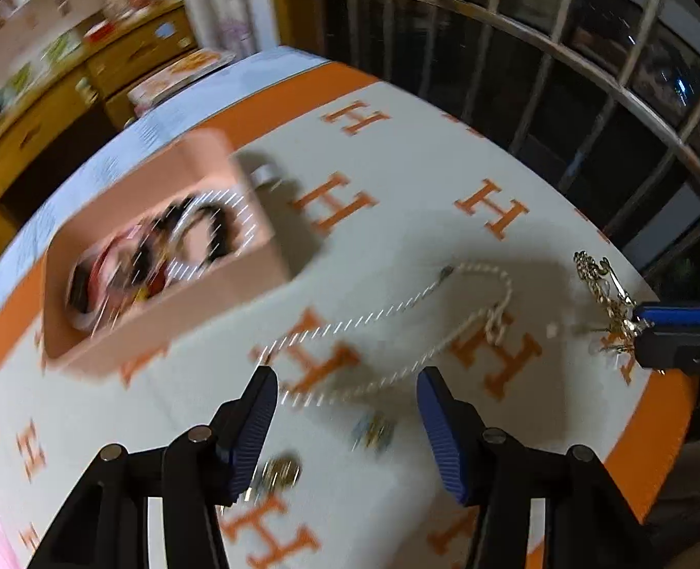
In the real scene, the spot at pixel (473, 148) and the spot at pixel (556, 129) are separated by 318mm, point to point.
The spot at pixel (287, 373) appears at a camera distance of 172mm.
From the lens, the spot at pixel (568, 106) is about 352mm away.
